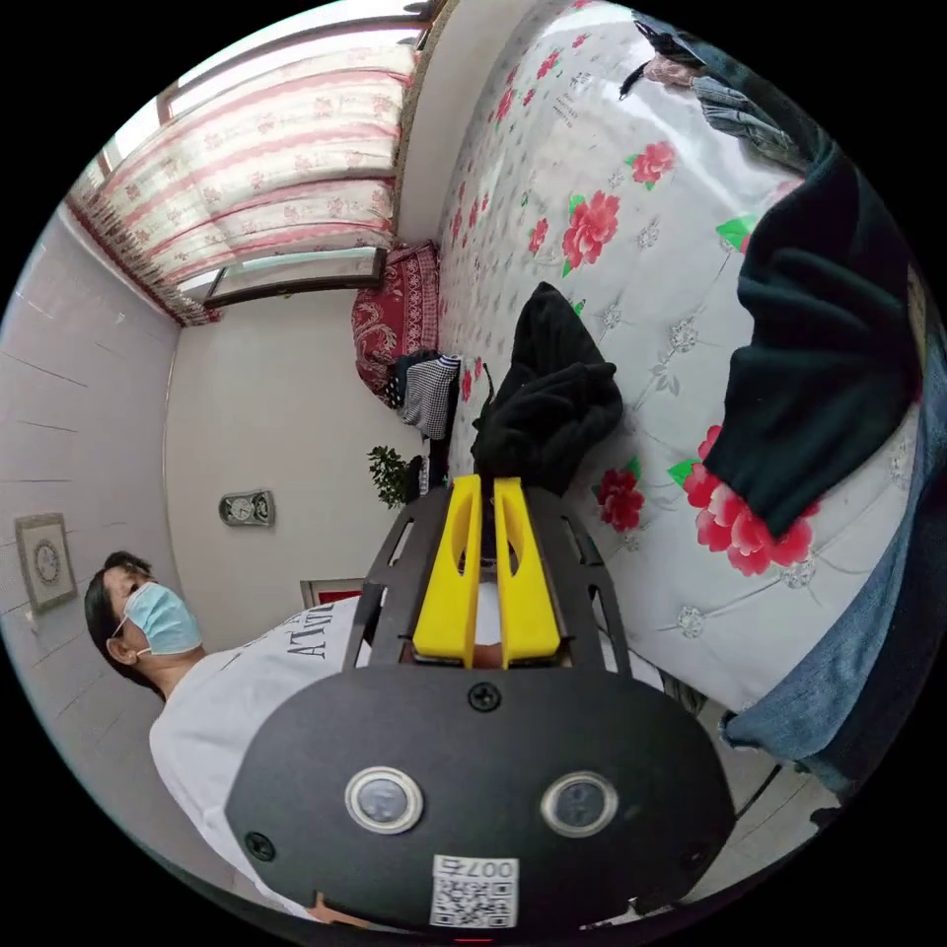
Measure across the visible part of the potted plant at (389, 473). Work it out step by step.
True size ~ 36.5 cm
Edges: (386, 447), (393, 507)
Size in pixels = sqrt((393 - 386)**2 + (507 - 447)**2) = 60 px
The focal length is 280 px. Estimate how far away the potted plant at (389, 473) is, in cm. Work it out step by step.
Depth = focal length * true size / size in pixels = 280 * 36.5 / 60 = 170.3 cm
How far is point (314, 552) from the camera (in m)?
1.858
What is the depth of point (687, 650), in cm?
17.3
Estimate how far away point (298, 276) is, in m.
1.270
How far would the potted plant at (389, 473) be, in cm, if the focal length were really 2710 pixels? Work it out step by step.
Depth = focal length * true size / size in pixels = 2710 * 36.5 / 60 = 1648.6 cm
